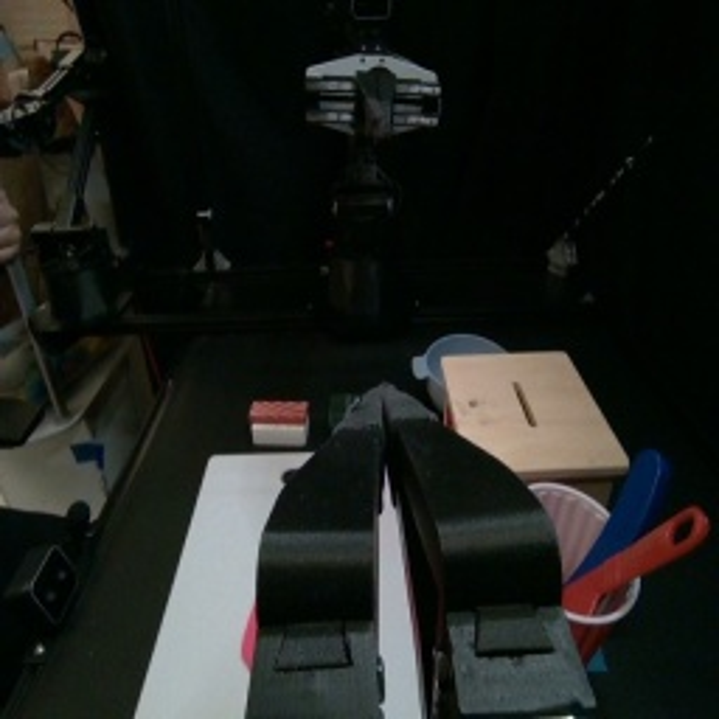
**Question:** Compare the depth of the point at 462,467 and the point at 318,675; which is closer to the camera? Answer in a sentence.
**Answer:** In the comparison between the point at 462,467 and the point at 318,675, the closer to the camera is the point at 318,675.

**Question:** Along the viewing direction, how far away is the point at 537,622 in millimeters? Answer in a sentence.
**Answer:** The distance from the camera to the point at 537,622 comes out to 70 mm.

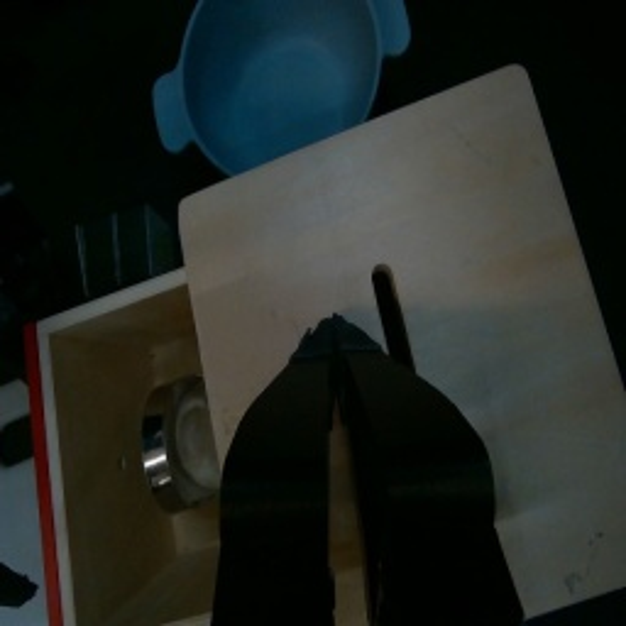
**Question:** Along the viewing direction, how far away is the point at 399,414 in millimeters? Answer in a sentence.
**Answer:** The distance from the camera to the point at 399,414 comes out to 87 mm.

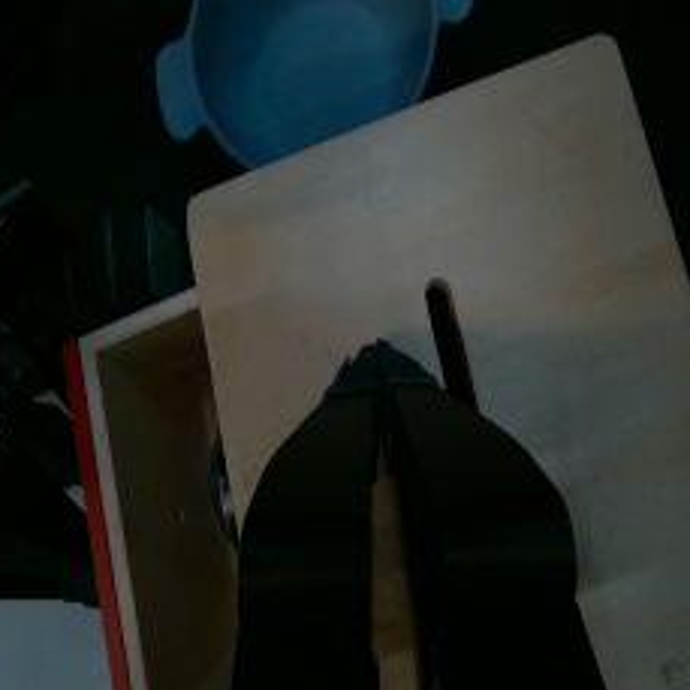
**Question:** Along the viewing direction, how far away is the point at 345,456 in millimeters? Answer in a sentence.
**Answer:** The distance from the camera to the point at 345,456 comes out to 91 mm.

